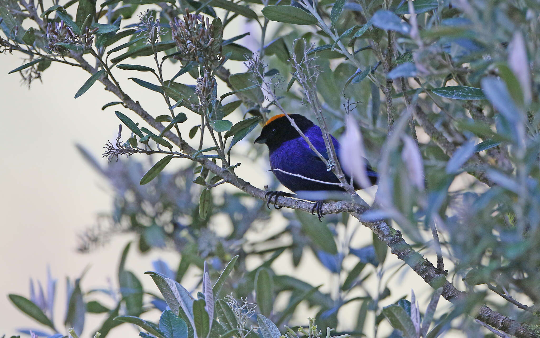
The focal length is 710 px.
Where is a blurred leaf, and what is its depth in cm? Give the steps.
Location: (76, 309)
Edges: (75, 331), (77, 278)
Apparent size = √((77 - 75)² + (331 - 278)²) = 53 px
Actual size ≈ 5.4 cm
Distance = focal length · actual size / apparent size = 710 · 5.4 / 53 = 72.3 cm
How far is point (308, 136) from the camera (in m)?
0.905
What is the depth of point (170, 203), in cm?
94.9
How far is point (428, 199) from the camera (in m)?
0.448
